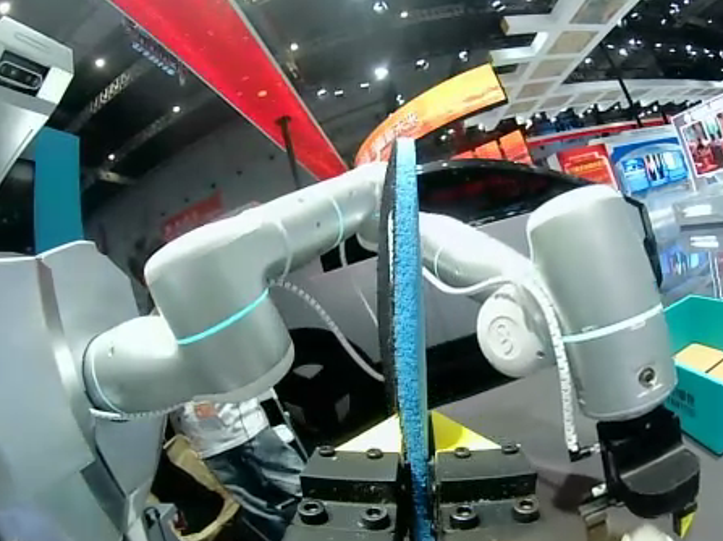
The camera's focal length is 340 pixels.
Q1. Quick one: the point at (521, 21) nearer the lens than the point at (526, 118)? Write 1 for yes and 0 for no.
A1. 1

Q2. Judging by depth only, is the point at (500, 65) nearer to the viewer than the point at (353, 34)? Write 1 for yes and 0 for no.
A2. 0

Q3. Of the point at (350, 270) and the point at (209, 189), which lies nearer to the camera?
A3. the point at (350, 270)

Q4. Distance between the point at (526, 118) and the point at (500, 65) please
A4. 1.57 meters

Q5. How far away does the point at (655, 47) sit from the point where this was shot?
A5. 4.82 meters

Q6. Please compute the straight-line distance between the point at (655, 47) and the point at (209, 189).
A6. 11.31 meters

Q7. What is the direct line distance between the point at (350, 270) and the point at (521, 21)?
A7. 6.27 meters

